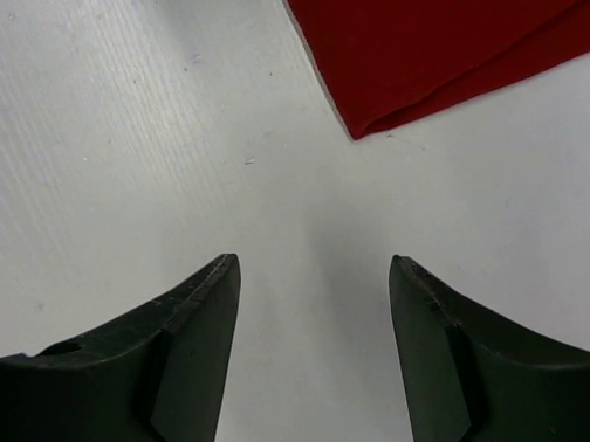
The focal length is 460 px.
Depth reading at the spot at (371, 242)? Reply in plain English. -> I'd say 227mm.
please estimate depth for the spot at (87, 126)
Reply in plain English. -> 218mm or so.
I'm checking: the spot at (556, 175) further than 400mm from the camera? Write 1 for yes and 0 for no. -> 0
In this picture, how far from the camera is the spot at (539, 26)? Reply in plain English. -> The depth is 199mm.
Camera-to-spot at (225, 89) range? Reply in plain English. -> Depth: 213mm.
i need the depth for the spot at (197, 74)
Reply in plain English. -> Approximately 212mm.
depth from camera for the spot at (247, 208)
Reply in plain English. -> 225mm, roughly.
